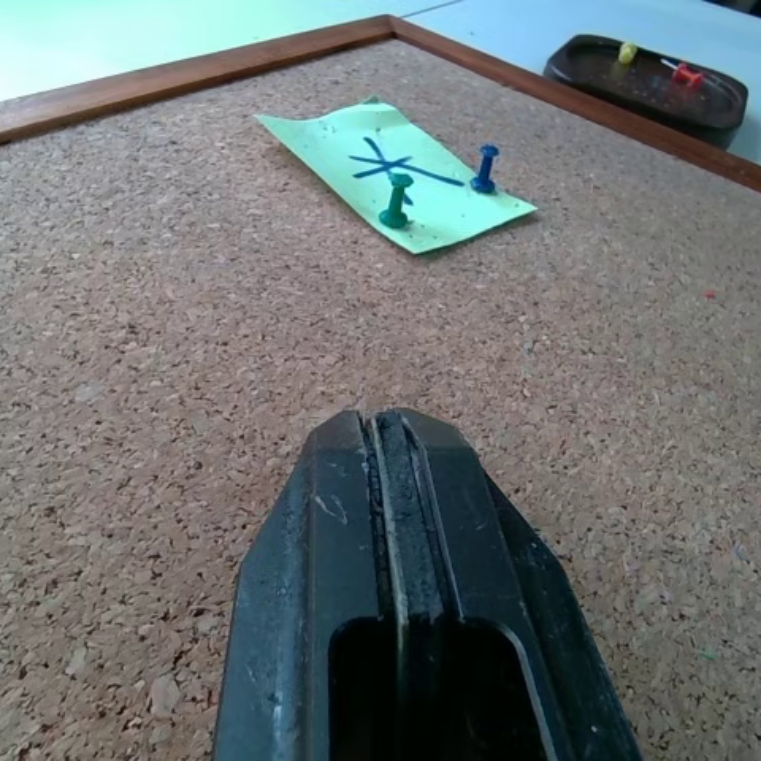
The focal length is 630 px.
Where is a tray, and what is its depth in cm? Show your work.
Location: (606, 86)
Endpoints: (560, 48), (743, 117)
Span in the image = √((743 - 560)² + (117 - 48)²) = 196 px
True span ≈ 9.0 cm
Depth = focal length × true span / span in the image = 630 × 9.0 / 196 = 28.9 cm
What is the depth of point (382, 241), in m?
0.17
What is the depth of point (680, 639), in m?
0.10
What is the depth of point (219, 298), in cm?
14.0
